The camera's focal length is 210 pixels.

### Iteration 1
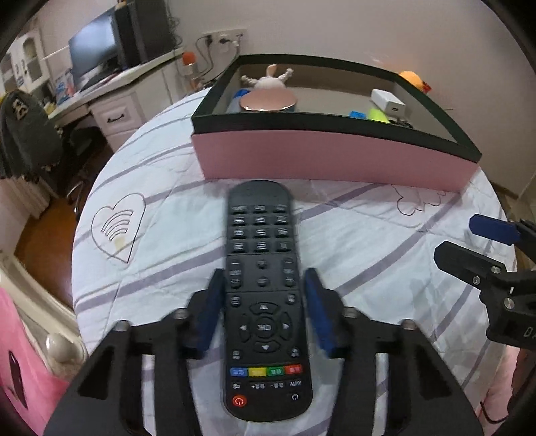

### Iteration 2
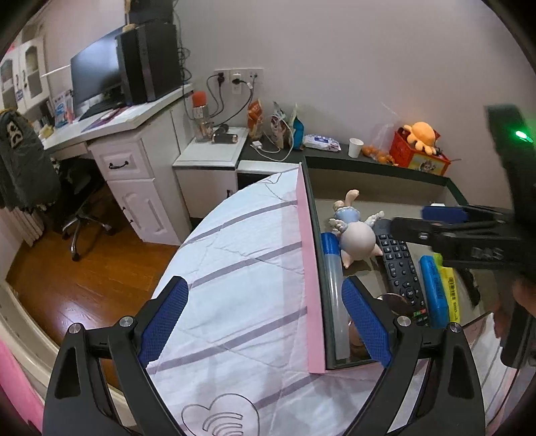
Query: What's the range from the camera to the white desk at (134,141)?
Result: 23.3 in
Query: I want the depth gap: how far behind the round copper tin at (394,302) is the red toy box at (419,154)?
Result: 26.2 in
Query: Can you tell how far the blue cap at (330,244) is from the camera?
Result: 7.7 in
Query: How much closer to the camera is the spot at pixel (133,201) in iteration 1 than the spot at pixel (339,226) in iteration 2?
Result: 1.7 in
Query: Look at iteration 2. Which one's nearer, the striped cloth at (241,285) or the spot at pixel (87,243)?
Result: The striped cloth at (241,285)
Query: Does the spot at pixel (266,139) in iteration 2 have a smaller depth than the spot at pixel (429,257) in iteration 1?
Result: Nope
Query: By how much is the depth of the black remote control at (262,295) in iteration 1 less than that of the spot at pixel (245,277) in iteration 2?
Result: 3.8 in
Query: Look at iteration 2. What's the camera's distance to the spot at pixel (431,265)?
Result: 7.3 in
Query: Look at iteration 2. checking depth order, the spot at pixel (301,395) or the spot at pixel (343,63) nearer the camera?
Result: The spot at pixel (301,395)
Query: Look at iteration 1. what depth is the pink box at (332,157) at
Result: 5.8 in
